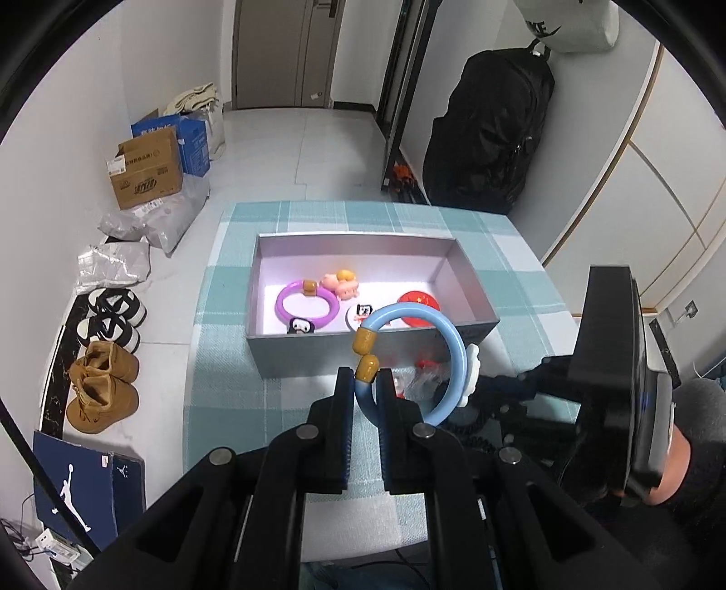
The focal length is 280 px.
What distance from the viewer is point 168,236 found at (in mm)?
734

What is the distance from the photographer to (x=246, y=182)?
1086 millimetres

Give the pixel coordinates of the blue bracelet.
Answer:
(420,359)

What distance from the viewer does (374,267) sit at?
0.864 ft

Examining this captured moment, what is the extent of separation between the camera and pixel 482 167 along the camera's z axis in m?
0.479

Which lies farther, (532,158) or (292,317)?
(532,158)

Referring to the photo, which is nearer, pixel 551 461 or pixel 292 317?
pixel 551 461

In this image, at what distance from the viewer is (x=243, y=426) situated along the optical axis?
0.178 meters

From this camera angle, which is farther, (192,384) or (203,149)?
(203,149)

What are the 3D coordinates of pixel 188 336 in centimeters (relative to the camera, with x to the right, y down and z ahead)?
(-46.5, 7.1, 64.3)

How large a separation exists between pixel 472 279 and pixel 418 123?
1217mm

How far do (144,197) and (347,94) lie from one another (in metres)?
1.926

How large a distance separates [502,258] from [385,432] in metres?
0.346

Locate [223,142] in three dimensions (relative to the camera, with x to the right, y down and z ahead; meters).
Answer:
(-0.801, -0.958, 1.251)

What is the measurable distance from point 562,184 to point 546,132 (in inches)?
4.98

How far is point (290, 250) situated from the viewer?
22.9 cm

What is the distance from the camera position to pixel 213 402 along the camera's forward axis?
18.3 cm

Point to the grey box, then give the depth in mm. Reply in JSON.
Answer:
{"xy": [302, 355], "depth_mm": 182}

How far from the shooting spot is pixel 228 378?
197 millimetres
